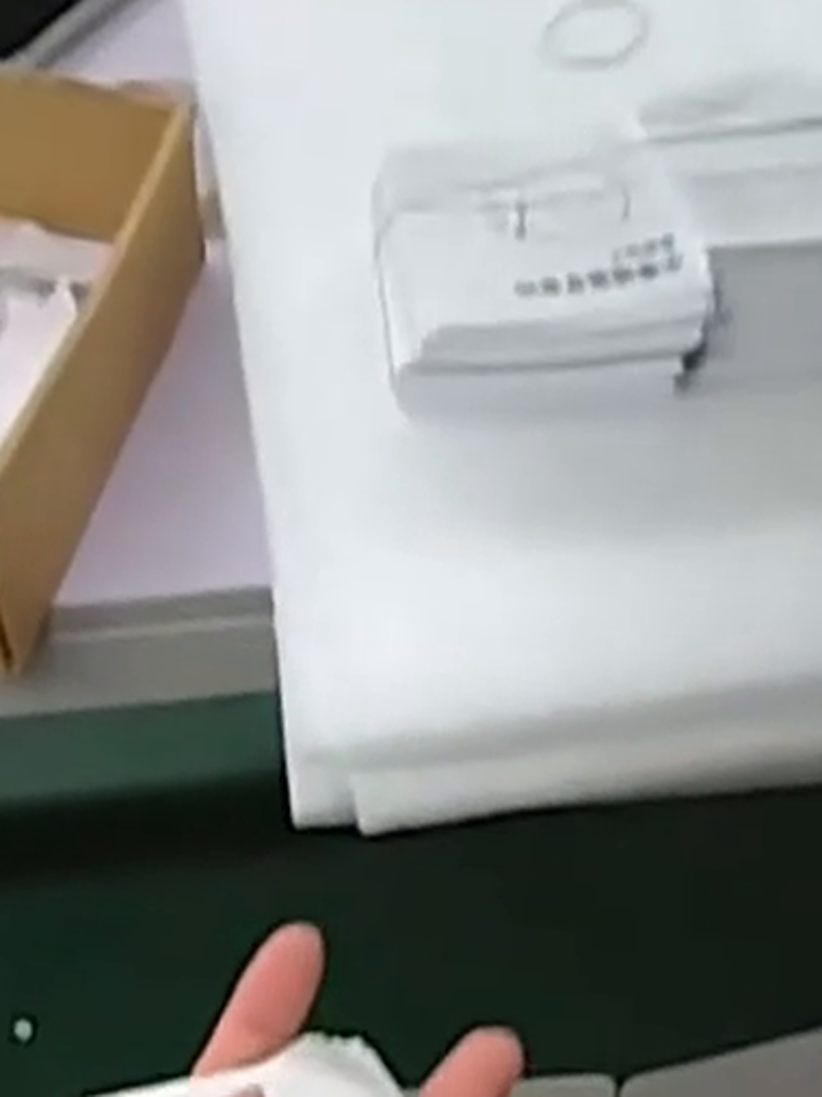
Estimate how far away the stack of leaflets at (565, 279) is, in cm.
50.5
